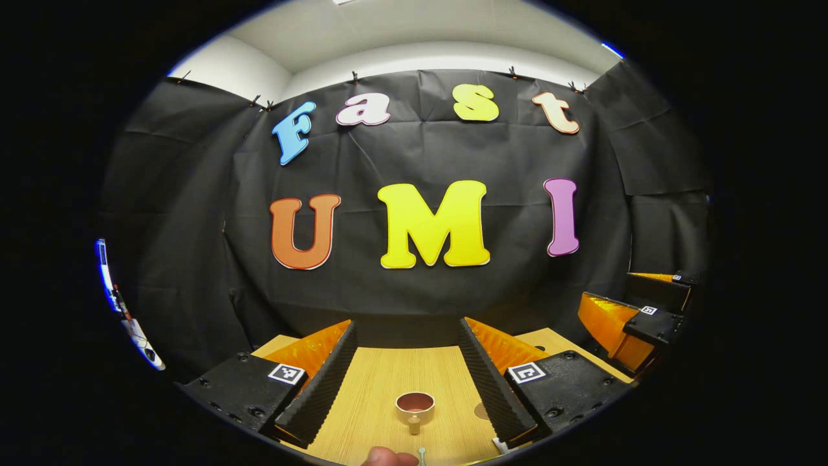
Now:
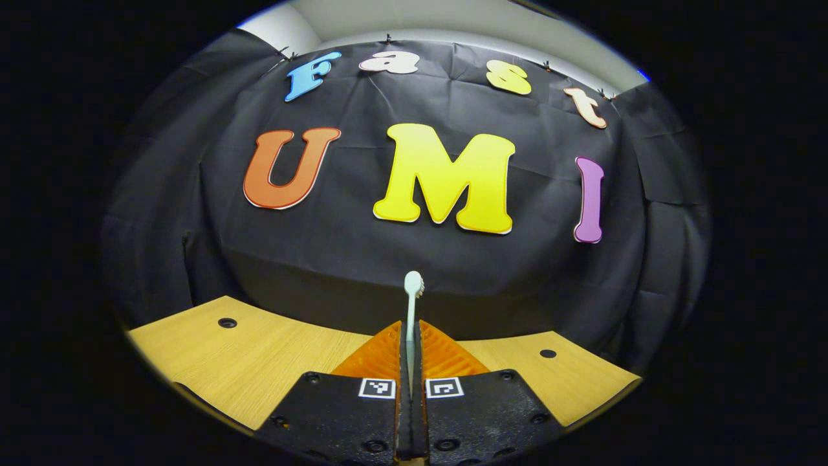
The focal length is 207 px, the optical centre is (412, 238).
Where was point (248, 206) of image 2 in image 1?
[283, 268]
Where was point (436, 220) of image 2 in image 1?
[429, 263]
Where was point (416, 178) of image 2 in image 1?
[408, 234]
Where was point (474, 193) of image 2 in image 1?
[455, 238]
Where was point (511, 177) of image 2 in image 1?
[485, 216]
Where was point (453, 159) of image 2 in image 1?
[434, 212]
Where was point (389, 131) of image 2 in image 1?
[379, 194]
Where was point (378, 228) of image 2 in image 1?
[387, 274]
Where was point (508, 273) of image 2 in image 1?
[493, 293]
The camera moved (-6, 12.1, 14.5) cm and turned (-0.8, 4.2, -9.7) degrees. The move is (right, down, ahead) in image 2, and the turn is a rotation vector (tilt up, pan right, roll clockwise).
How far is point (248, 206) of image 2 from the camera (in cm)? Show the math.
In image 1: (283, 268)
Lens distortion: too large to triangulate
Depth ≈ 41.5 cm
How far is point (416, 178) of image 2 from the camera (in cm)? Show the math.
In image 1: (408, 234)
Lens distortion: too large to triangulate
Depth ≈ 44.3 cm
